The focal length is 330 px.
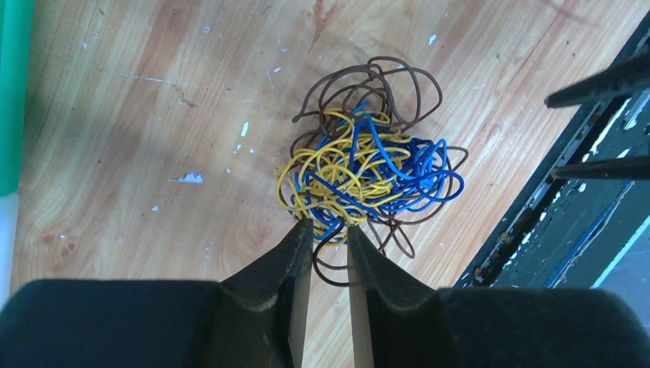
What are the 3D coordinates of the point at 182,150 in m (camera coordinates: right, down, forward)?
(-0.083, -0.021, 0.186)

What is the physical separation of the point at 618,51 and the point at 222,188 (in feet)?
0.977

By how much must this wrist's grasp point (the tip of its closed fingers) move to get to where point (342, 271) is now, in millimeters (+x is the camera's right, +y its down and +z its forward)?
(9, 43, 96)

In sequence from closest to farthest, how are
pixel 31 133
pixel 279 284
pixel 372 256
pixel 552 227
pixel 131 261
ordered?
pixel 279 284, pixel 372 256, pixel 31 133, pixel 131 261, pixel 552 227

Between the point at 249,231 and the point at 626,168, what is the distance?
0.186 meters

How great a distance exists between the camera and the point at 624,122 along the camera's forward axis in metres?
0.269

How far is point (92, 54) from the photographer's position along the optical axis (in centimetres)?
15.8

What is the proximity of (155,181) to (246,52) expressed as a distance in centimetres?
8.8

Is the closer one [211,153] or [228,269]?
[211,153]

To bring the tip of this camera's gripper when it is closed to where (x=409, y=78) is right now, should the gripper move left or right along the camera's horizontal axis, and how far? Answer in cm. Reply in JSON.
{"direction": "right", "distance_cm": 5.0}

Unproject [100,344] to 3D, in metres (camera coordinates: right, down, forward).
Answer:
(-0.022, 0.015, 0.031)

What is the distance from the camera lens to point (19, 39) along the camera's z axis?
5.02 inches

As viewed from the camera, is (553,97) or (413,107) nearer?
(553,97)

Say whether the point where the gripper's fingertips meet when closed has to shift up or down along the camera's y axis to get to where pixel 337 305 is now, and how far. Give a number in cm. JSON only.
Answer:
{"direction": "down", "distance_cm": 7.3}

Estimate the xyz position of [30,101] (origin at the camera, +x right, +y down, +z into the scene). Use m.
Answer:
(-0.146, -0.042, 0.159)

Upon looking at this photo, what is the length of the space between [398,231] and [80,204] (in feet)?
0.659

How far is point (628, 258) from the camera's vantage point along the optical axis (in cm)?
33.2

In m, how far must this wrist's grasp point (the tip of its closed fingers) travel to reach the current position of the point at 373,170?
0.051

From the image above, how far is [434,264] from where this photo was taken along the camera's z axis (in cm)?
26.8

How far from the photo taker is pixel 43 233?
18.1 centimetres

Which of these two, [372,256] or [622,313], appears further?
[372,256]

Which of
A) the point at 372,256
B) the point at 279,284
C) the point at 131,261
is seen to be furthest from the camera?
the point at 131,261

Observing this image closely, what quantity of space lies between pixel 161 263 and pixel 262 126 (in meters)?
0.107

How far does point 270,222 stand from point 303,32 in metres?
0.116

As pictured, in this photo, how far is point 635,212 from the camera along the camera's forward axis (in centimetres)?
30.8

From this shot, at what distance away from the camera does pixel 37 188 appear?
0.566ft

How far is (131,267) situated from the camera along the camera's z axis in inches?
7.93
